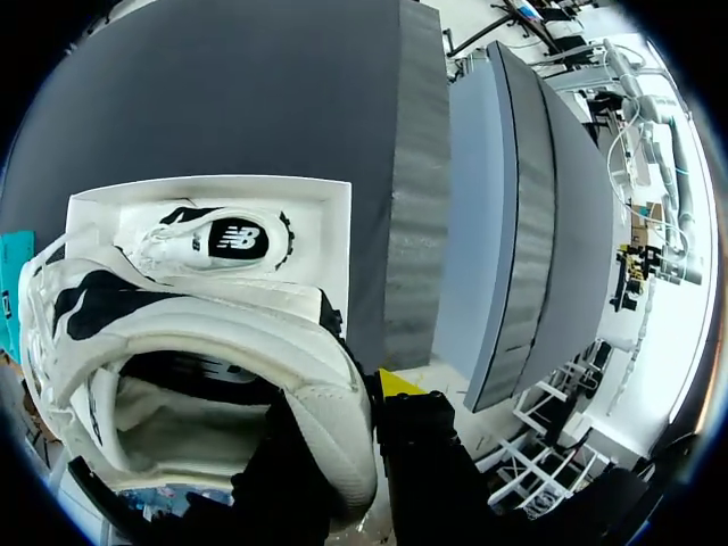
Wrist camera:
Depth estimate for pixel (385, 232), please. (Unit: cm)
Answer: 39.7 cm
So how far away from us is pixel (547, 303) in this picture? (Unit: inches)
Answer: 25.0 in
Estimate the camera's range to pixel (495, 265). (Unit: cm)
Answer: 59.2 cm
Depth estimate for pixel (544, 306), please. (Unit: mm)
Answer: 631 mm
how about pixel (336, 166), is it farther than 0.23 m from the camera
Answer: yep
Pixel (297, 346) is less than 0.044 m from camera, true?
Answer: nope
